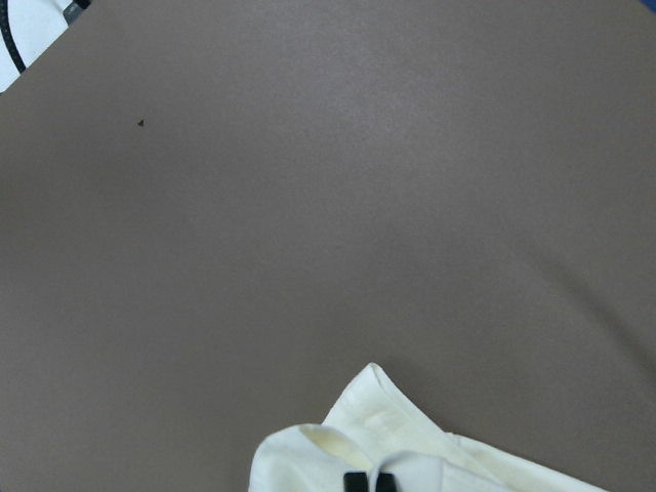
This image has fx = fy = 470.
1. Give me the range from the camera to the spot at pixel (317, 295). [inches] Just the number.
8.8
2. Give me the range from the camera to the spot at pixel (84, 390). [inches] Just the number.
9.7
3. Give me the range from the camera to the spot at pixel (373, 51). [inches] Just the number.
9.1
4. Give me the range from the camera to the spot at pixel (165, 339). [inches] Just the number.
9.4
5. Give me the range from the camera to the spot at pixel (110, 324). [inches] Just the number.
9.7
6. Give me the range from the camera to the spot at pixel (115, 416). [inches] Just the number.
9.4
